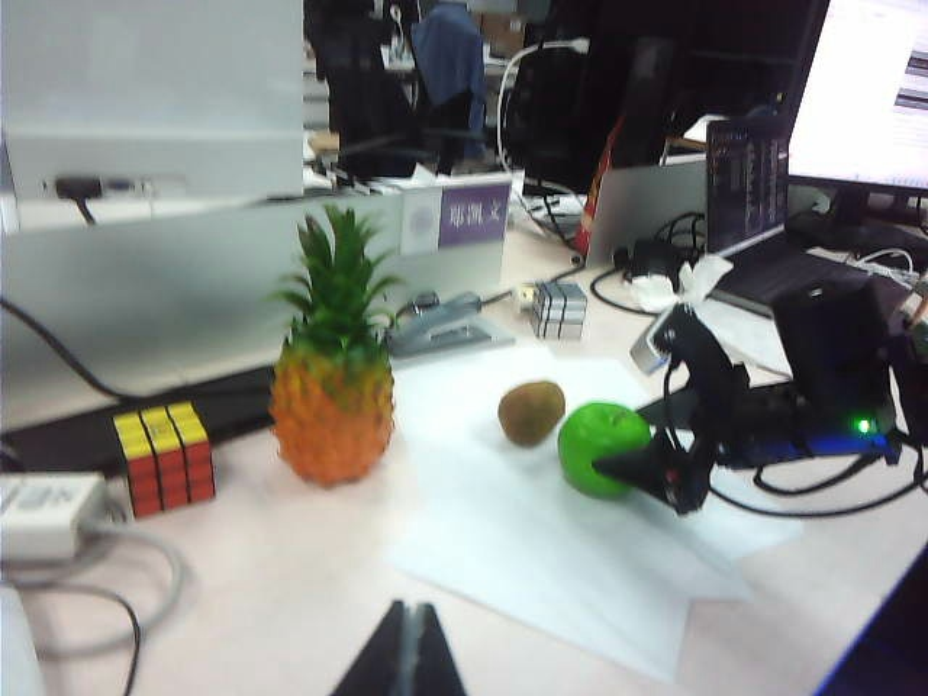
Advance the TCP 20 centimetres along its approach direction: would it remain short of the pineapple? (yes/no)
Yes
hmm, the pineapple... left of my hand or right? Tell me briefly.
The pineapple? left.
